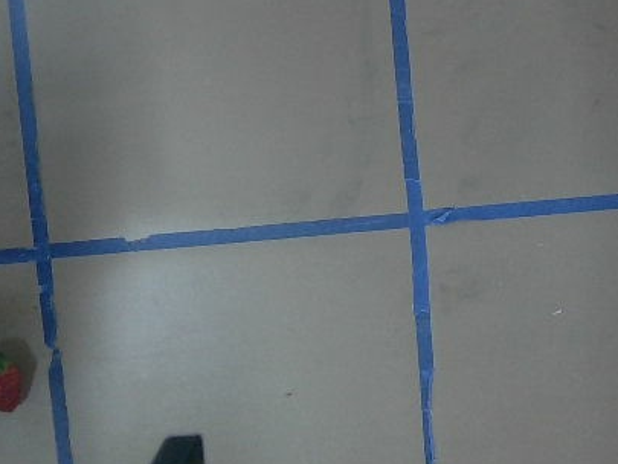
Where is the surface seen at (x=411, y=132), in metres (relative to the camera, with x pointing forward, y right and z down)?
(0.451, 0.066, -0.065)

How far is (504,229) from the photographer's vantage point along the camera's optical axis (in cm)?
45.4

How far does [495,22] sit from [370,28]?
0.08m

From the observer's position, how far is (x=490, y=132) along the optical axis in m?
0.45

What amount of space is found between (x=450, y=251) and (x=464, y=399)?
3.89 inches

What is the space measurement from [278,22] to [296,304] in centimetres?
18.3

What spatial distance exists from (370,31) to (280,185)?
0.12 metres

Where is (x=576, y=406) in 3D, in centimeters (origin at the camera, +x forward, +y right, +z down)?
(46.4, 17.7, 11.6)

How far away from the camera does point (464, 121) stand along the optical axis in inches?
17.67

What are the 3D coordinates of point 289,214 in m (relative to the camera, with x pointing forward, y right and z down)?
(0.462, -0.013, -0.012)

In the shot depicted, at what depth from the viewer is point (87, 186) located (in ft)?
1.53

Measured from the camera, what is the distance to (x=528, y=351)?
46.2 cm

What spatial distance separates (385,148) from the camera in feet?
1.49

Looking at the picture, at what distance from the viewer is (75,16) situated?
17.97 inches

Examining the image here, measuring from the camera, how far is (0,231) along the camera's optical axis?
18.63 inches

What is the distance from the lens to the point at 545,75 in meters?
0.44

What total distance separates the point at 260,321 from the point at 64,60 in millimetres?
209

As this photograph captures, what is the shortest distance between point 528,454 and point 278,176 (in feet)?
0.81
